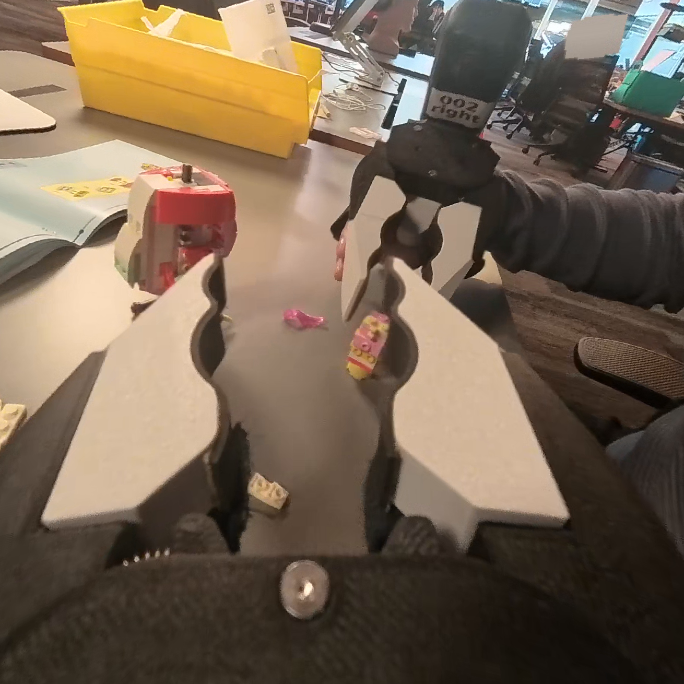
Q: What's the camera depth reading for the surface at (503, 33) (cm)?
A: Approximately 20.6 centimeters.
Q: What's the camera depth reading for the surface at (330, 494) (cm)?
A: Approximately 19.4 centimeters.
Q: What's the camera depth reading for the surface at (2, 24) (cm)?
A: Approximately 305.2 centimeters.
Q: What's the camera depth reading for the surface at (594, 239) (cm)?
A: Approximately 37.1 centimeters.
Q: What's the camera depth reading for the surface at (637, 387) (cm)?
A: Approximately 47.3 centimeters.
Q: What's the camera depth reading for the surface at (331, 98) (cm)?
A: Approximately 85.3 centimeters.
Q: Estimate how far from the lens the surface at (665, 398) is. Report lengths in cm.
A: Approximately 46.9 centimeters.
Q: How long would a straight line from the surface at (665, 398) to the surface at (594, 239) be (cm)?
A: Approximately 20.9 centimeters.
